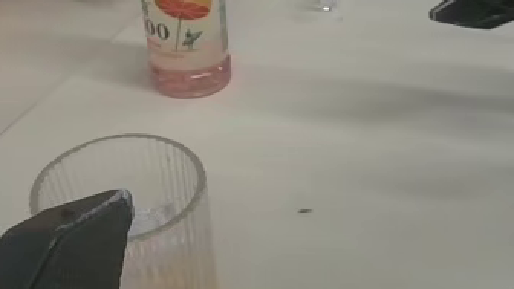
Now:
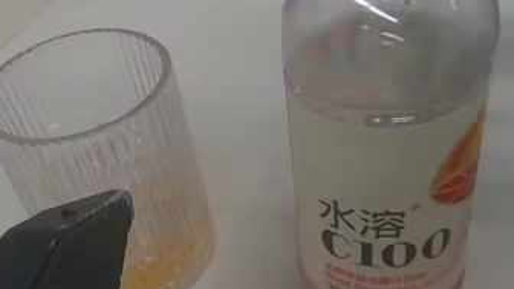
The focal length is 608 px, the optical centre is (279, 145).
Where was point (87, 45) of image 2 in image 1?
[128, 147]
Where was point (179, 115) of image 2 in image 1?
[206, 220]
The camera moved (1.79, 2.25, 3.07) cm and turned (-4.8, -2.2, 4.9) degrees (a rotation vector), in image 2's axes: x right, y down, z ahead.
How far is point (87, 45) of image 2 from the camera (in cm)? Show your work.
Match in image 1: (128, 147)
Lens distortion: small
Corrected for the turn = (128, 147) rotated by (4.8, 2.2, -4.9) degrees = (151, 108)
Disparity in x = 151 - 87 = 64 px
Pixels from centre = 151 - 279 = -128 px
Depth = (focal length * move right - pixels from centre * move ahead) / disparity = (608 * 1.79 - (-128) * 3.07) / 64 = (1088.32 - (-392.96)) / 64 = 1481.28 / 64 = 23.1 cm
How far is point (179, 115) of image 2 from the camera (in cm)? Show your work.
Match in image 1: (206, 220)
Lens distortion: small
Corrected for the turn = (206, 220) rotated by (4.8, 2.2, -4.9) degrees = (234, 173)
Disparity in y = 173 - 115 = 58 px
Pixels from centre = 173 - 145 = 28 px
Depth = (focal length * move down - pixels from centre * move ahead) / disparity = (608 * 2.25 - 28 * 3.07) / 58 = (1368 - 85.96) / 58 = 1282.04 / 58 = 22.1 cm
